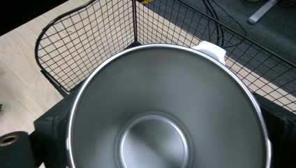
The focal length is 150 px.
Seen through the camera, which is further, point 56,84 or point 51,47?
point 51,47

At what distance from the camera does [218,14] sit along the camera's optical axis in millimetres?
1401

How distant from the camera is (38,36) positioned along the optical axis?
1.280 feet

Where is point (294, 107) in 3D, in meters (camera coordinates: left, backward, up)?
(-0.314, -0.324, -0.051)

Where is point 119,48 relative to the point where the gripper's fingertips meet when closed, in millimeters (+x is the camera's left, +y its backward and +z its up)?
(79, -269, 95)

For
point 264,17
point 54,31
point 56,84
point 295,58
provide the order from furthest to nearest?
point 264,17
point 295,58
point 54,31
point 56,84

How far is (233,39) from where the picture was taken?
1204mm

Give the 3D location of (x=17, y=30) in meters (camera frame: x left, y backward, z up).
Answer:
(0.343, -0.397, 0.141)

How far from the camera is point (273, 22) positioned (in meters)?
1.359

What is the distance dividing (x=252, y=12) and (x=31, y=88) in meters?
1.780

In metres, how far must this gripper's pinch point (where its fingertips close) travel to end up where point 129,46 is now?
0.291

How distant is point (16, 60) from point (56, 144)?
1.357 ft

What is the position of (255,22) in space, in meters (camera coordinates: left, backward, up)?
(-0.946, -1.326, 0.537)

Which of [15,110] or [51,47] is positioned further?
[51,47]

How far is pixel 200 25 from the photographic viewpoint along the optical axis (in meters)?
1.288

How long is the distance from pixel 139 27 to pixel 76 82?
0.221m

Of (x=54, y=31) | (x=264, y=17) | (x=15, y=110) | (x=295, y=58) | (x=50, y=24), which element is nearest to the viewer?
(x=50, y=24)

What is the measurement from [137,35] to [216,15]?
1282mm

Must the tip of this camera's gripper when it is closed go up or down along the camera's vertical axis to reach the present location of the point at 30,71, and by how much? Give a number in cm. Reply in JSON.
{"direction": "up", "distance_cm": 3.4}

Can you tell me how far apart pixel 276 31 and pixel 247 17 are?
263 millimetres

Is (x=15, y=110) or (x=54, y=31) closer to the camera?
(x=15, y=110)

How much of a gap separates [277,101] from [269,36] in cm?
130.3

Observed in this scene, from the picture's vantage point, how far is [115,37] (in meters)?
0.398

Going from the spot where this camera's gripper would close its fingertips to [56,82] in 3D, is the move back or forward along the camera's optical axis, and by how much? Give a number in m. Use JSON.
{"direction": "forward", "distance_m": 0.155}

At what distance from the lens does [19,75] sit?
0.338m

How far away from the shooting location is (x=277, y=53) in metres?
1.204

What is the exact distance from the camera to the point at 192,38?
1.307 ft
